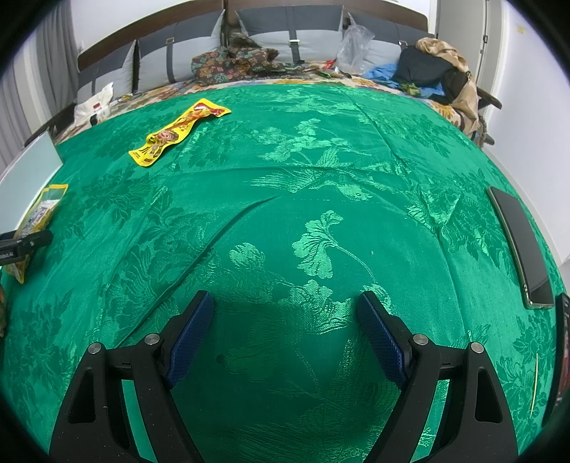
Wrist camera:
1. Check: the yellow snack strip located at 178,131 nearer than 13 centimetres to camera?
No.
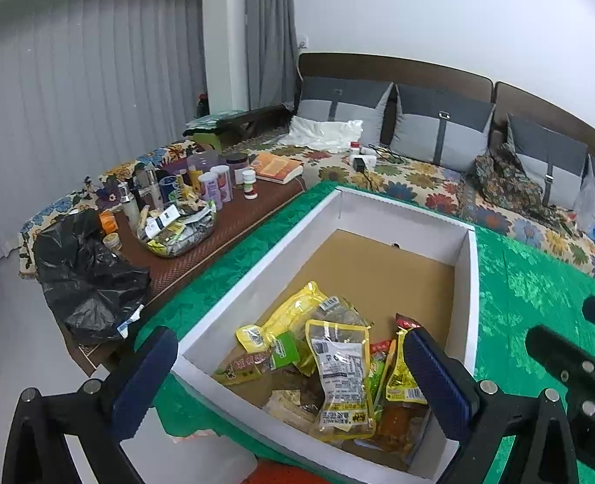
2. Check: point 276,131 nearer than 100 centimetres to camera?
No.
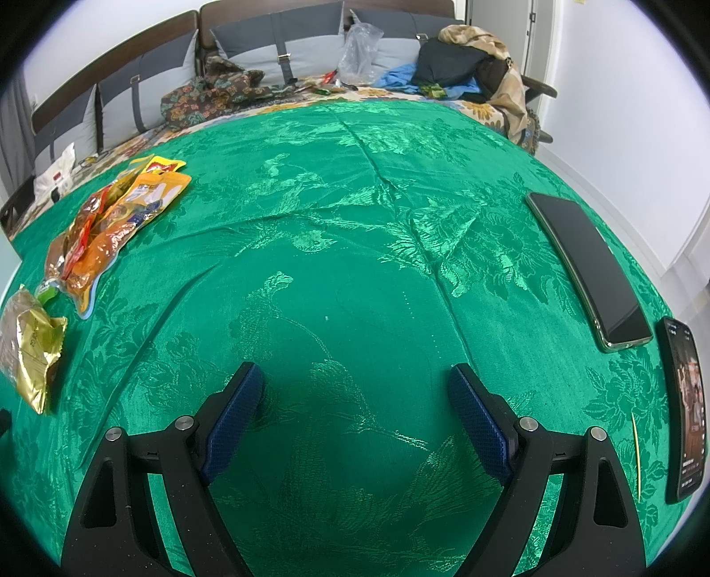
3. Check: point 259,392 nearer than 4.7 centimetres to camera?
No.
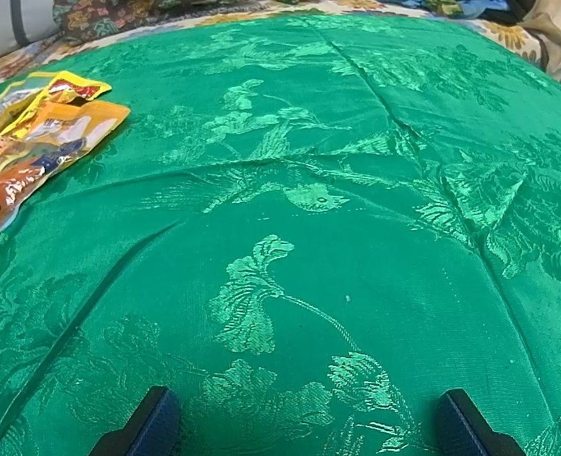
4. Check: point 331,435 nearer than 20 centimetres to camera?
Yes.
